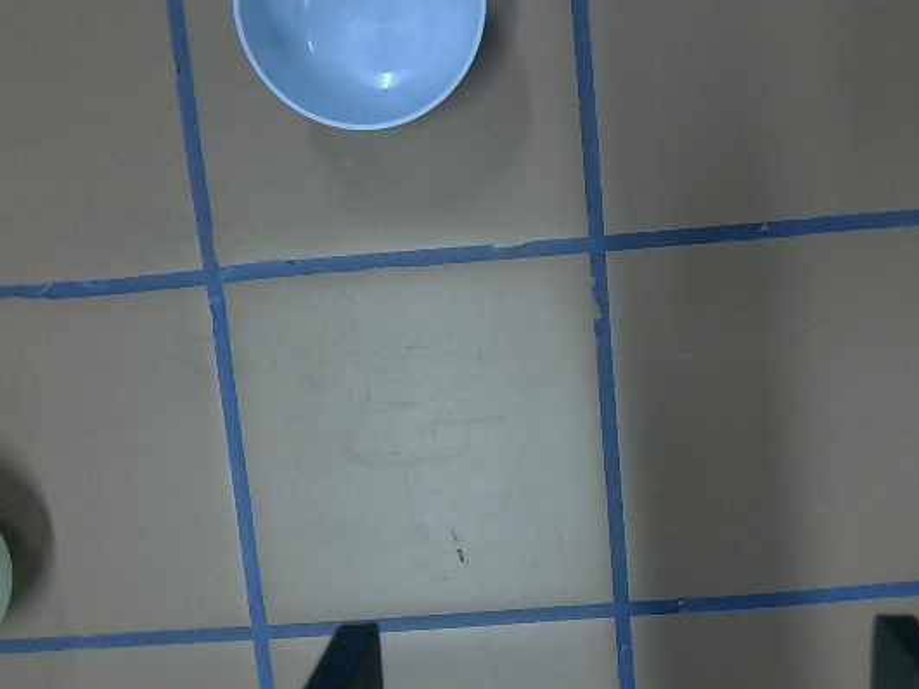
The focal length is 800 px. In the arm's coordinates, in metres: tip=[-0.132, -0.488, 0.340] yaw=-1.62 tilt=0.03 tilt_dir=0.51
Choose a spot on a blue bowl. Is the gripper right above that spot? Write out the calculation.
Blue bowl: pixel (359, 25)
Where the gripper would land: (590, 390)
Error right in the image ≈ -0.132 m
Error up in the image ≈ 0.222 m
Image right, in the arm's axes = (cos(yaw), sin(yaw)) = (cos(-1.62), sin(-1.62)) = (-0.049, -0.999)
Image up, in the arm's axes = (-sin(yaw), cos(yaw)) = (0.999, -0.049)
Move = error right × image right + error up × image up = -0.132 × (-0.049, -0.999) + 0.222 × (0.999, -0.049) = (0.228, 0.121) m
Goal = tip + move = (-0.132, -0.488) + (0.228, 0.121) = (0.096, -0.367) m
Distance to move = √(0.228² + 0.121²) = 0.258 m
Lined up (within 0.02 m)? 0.258 ≥ 0.02, so no
